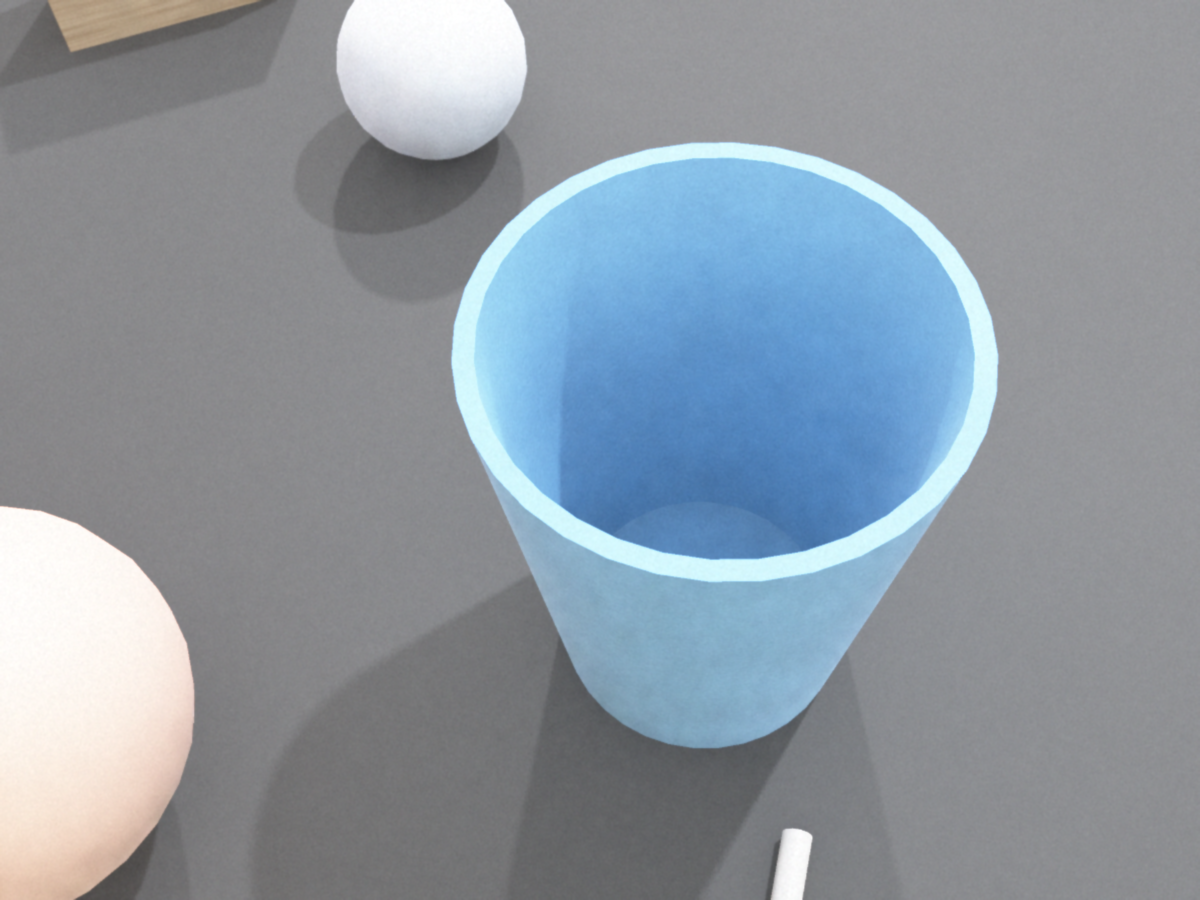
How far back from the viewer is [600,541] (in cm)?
17.6

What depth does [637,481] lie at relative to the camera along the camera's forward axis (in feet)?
0.870

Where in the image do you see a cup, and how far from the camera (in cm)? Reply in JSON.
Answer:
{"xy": [720, 419], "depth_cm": 25.6}

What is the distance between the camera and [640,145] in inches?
13.09

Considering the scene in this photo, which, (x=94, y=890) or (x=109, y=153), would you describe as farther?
(x=109, y=153)

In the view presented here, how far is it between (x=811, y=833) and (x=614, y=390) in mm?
84

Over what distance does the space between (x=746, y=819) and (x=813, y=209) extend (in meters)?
0.106

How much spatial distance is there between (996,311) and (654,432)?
0.093 metres

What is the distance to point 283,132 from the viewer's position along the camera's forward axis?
338mm

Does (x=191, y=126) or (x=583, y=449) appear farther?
(x=191, y=126)

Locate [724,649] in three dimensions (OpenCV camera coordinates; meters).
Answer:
(0.018, 0.028, 0.198)

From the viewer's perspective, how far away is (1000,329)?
0.300m

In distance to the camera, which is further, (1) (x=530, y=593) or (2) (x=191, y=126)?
(2) (x=191, y=126)

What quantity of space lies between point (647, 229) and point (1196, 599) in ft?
0.430

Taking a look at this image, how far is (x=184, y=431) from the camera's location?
0.292m

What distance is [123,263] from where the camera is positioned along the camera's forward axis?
0.317 metres

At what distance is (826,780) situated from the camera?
248mm

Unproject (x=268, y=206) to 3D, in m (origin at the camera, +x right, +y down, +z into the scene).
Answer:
(-0.077, -0.057, 0.325)
